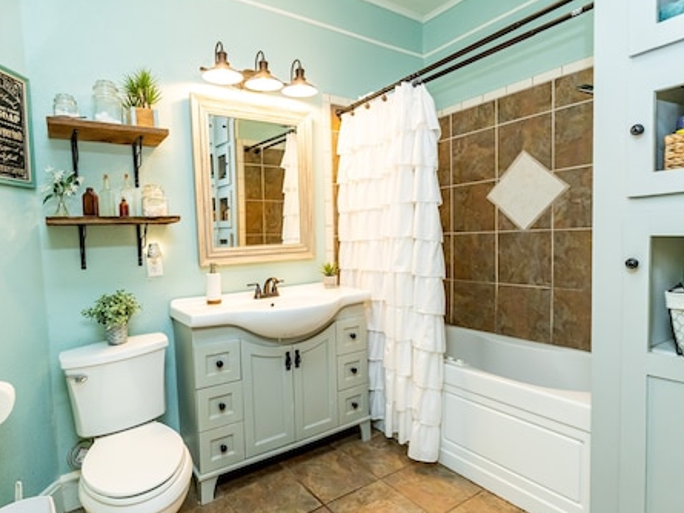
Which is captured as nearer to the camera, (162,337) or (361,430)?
(162,337)

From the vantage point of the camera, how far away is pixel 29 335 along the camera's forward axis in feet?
4.85

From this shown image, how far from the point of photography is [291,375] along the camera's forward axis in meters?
1.99

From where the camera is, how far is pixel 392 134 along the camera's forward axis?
2.14m

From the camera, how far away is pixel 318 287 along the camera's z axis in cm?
248

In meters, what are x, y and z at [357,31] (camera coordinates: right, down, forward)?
(0.08, -1.58, 2.69)

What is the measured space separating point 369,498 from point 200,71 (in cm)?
237

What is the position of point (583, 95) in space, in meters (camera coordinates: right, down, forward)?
(1.29, -0.88, 2.25)

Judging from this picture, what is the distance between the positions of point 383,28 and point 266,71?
1.26 m

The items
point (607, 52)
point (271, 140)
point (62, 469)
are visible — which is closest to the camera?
point (607, 52)

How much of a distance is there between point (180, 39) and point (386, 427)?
254cm

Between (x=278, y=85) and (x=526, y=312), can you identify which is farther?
(x=526, y=312)

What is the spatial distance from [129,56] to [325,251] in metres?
1.60

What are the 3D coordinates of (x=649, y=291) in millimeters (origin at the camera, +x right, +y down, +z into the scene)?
(938, 110, 1289)

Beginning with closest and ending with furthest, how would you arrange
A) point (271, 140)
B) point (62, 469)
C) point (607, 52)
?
point (607, 52), point (62, 469), point (271, 140)

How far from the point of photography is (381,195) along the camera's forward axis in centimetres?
226

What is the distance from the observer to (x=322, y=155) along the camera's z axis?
2.60 metres

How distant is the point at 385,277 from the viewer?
7.47 feet

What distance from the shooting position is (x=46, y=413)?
157cm

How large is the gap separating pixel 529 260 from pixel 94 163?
100 inches

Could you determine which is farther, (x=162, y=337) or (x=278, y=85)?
(x=278, y=85)

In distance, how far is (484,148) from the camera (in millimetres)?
2681

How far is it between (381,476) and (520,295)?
142 centimetres
